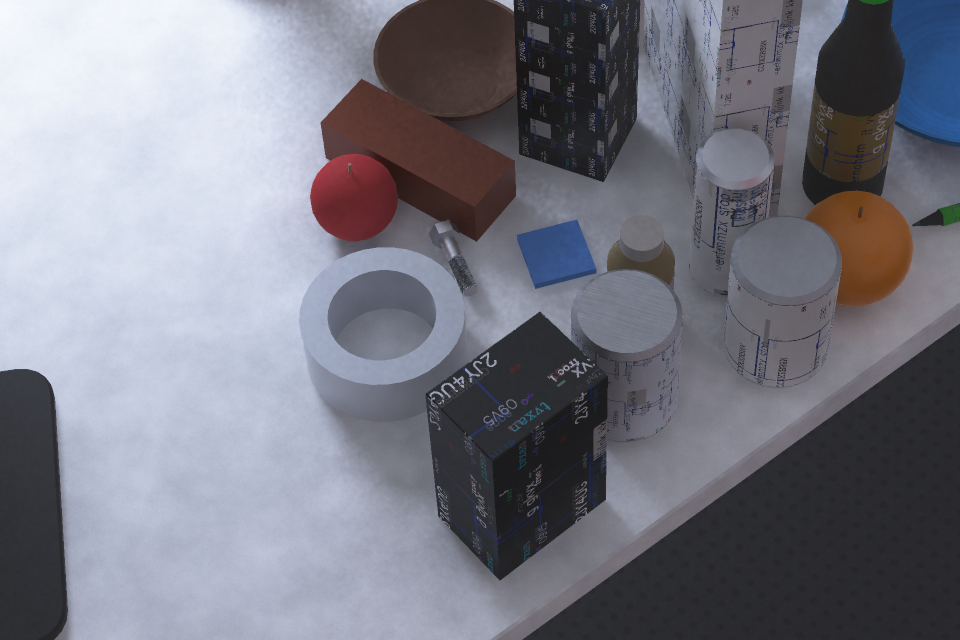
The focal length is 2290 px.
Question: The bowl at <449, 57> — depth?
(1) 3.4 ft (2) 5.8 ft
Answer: (2)

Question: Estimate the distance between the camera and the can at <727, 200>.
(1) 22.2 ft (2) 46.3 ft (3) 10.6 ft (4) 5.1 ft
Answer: (4)

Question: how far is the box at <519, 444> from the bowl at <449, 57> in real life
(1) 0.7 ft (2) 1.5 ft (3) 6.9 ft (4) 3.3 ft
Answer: (2)

